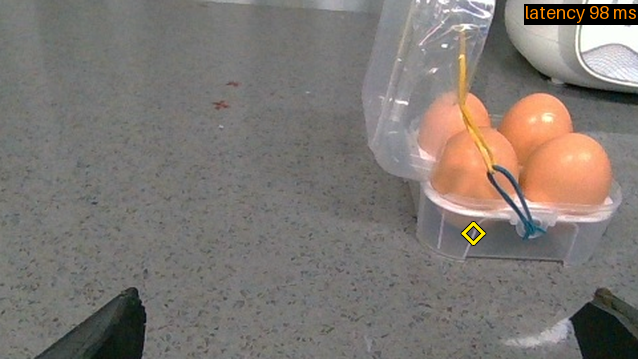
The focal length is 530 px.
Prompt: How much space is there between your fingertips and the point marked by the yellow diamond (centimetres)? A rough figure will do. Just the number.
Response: 17

